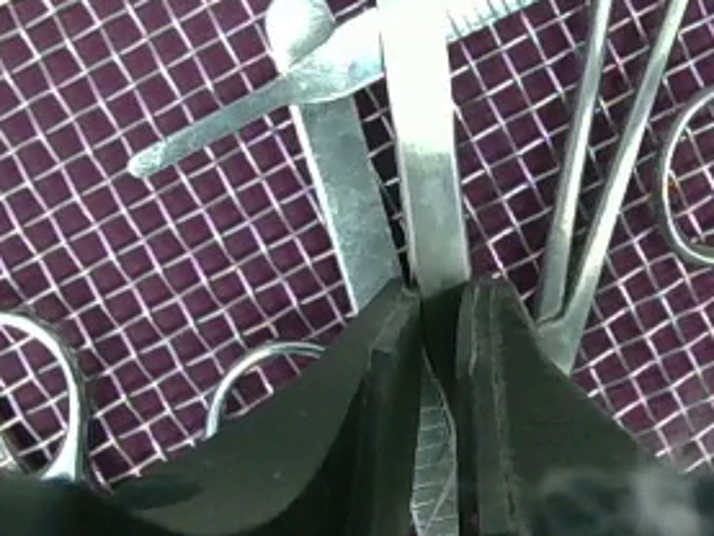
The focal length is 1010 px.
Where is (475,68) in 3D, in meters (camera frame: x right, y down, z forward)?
(0.017, -0.029, 0.146)

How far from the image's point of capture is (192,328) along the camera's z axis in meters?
0.16

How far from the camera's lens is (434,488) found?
0.526ft

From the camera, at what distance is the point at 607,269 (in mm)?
153

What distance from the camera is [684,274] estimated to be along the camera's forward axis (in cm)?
15.4

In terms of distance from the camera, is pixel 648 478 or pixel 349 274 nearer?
pixel 648 478

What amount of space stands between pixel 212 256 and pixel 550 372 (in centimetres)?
6.8

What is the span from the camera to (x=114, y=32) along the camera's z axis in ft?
0.49

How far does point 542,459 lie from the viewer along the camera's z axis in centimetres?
8.1

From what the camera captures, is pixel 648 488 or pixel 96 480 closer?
pixel 648 488

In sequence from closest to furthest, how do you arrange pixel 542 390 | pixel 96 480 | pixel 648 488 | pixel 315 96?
pixel 648 488, pixel 542 390, pixel 315 96, pixel 96 480

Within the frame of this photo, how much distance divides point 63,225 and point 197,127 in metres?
0.03

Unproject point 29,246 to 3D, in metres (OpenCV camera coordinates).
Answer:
(-0.048, -0.004, 0.157)

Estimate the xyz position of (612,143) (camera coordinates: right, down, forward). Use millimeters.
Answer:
(38, -19, 148)

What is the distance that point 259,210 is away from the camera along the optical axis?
153 mm

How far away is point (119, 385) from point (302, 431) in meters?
0.08

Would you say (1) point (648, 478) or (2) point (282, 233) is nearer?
(1) point (648, 478)

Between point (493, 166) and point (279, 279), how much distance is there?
0.120 ft

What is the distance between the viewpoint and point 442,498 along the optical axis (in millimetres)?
160

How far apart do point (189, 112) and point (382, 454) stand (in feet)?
0.26

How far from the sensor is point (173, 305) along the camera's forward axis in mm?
158

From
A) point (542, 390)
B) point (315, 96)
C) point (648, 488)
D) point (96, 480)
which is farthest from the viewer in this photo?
point (96, 480)

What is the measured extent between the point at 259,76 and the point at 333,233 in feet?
0.08
